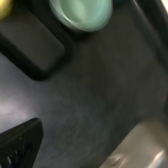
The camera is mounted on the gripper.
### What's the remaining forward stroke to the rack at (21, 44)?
17.3 centimetres

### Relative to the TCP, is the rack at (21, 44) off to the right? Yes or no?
no

